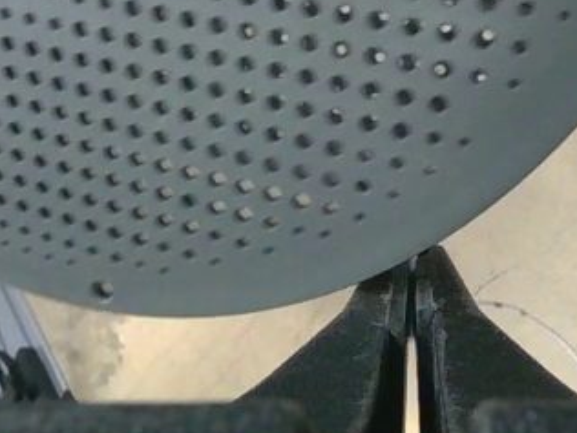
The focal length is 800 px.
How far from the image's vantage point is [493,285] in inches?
13.28

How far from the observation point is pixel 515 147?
101 mm

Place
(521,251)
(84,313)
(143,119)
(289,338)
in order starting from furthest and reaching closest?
(84,313) → (289,338) → (521,251) → (143,119)

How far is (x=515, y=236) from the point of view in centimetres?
33.1

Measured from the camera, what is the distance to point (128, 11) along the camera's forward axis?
4.59 inches

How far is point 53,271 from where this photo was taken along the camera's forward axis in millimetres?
143

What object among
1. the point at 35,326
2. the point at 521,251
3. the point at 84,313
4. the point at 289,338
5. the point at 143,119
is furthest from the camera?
the point at 35,326

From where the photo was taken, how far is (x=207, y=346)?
49.1 cm

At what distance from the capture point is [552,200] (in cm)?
31.8

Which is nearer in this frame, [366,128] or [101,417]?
[101,417]

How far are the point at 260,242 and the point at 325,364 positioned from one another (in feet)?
0.114

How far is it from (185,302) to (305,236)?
26 mm

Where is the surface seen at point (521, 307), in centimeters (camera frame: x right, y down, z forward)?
(9.8, 3.9, 32.5)

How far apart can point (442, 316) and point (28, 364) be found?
592 millimetres

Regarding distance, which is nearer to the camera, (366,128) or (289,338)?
(366,128)

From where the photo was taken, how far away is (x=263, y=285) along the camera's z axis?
12.6 cm

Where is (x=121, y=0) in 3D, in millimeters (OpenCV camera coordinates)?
(-23, -30, 116)

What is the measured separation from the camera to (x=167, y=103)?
0.392 ft

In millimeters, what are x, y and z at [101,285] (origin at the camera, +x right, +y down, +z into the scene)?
(-31, 12, 142)

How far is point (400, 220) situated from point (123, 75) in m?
0.046

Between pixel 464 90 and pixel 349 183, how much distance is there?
0.071 feet

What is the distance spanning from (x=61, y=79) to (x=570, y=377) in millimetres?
244

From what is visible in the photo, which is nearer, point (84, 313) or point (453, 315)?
point (453, 315)
